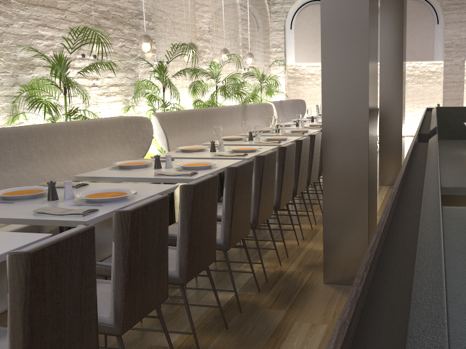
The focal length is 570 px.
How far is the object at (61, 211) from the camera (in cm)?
283.4
